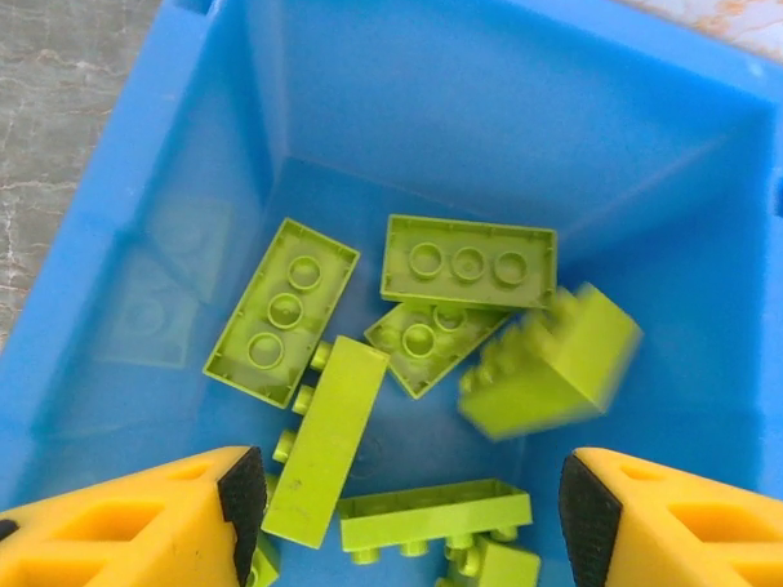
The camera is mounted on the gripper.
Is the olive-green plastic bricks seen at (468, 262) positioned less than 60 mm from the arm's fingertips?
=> No
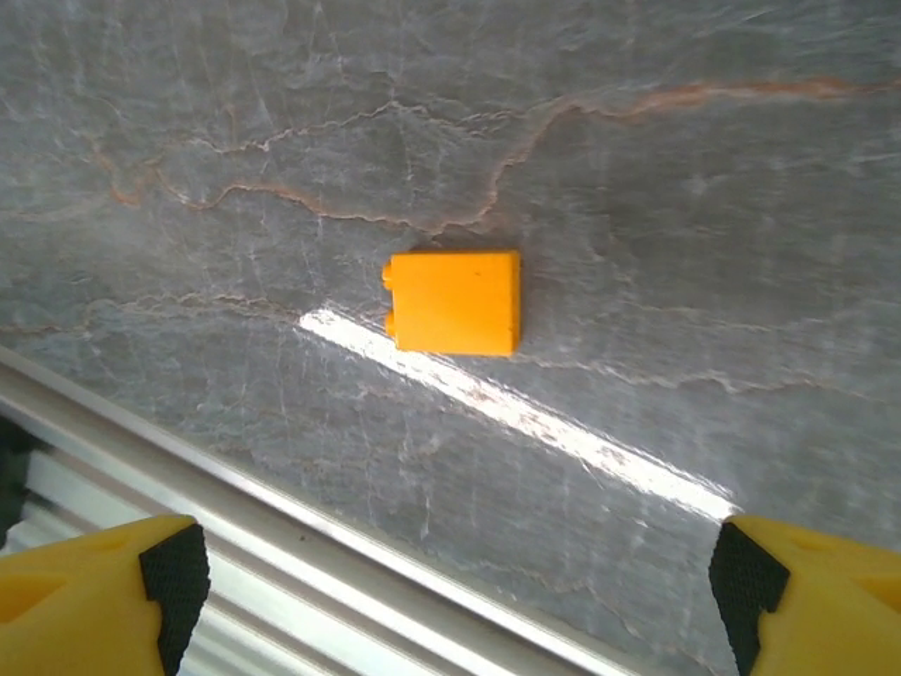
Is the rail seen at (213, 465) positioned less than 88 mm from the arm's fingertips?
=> No
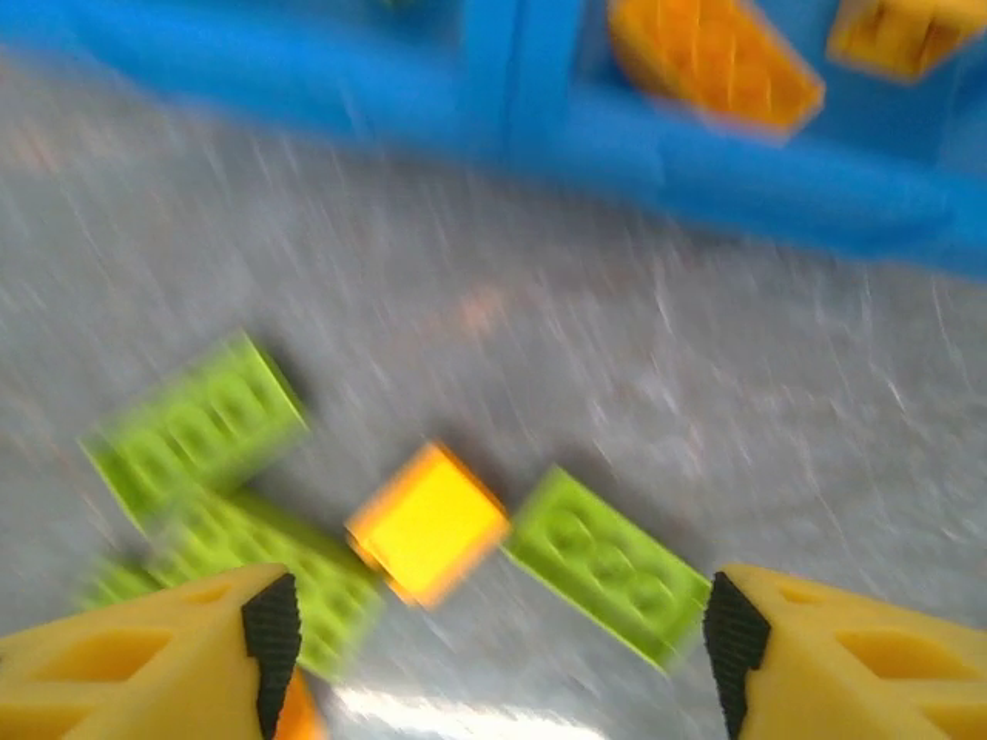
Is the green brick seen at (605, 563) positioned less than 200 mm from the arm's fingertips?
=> Yes
